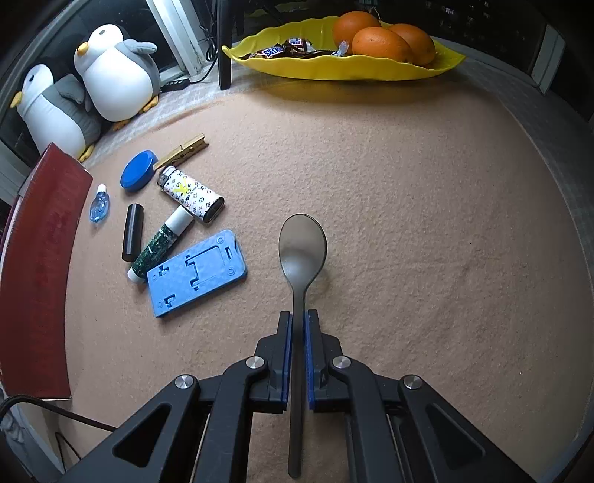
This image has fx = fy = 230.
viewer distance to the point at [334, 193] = 15.8 centimetres
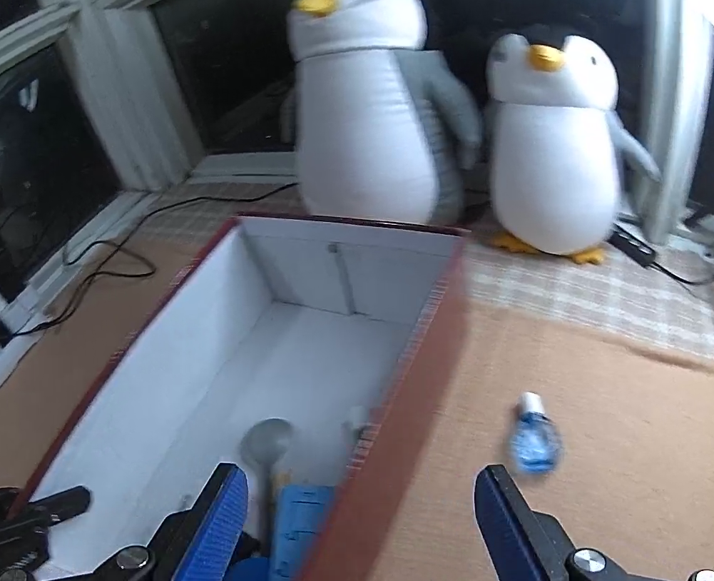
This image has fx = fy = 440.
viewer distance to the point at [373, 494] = 19.7 centimetres
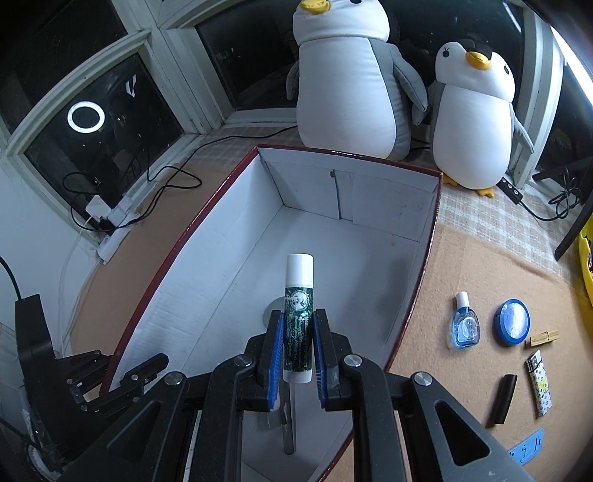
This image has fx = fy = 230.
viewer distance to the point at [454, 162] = 22.7 centimetres
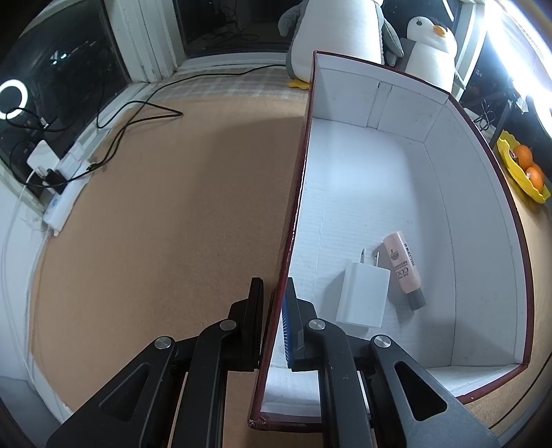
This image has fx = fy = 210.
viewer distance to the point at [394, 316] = 15.2 centimetres
